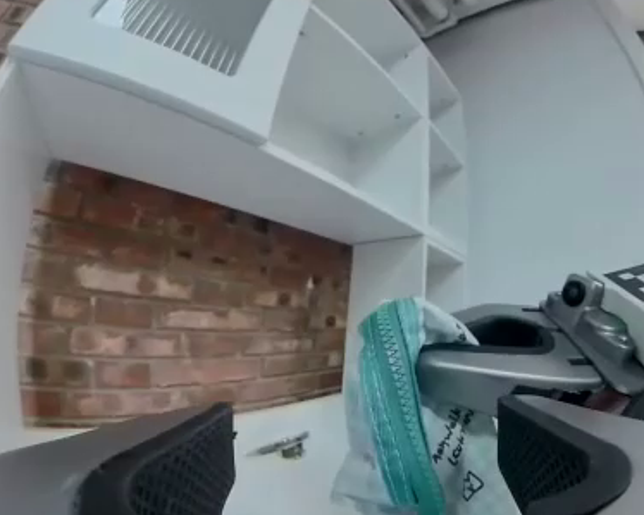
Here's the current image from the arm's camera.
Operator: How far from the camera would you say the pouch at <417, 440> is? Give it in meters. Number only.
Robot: 0.087
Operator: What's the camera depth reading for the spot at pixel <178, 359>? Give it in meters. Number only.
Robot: 0.492
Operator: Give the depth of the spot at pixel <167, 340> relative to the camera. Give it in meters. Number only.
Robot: 0.484
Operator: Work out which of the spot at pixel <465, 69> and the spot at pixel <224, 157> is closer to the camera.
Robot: spot at pixel <224, 157>
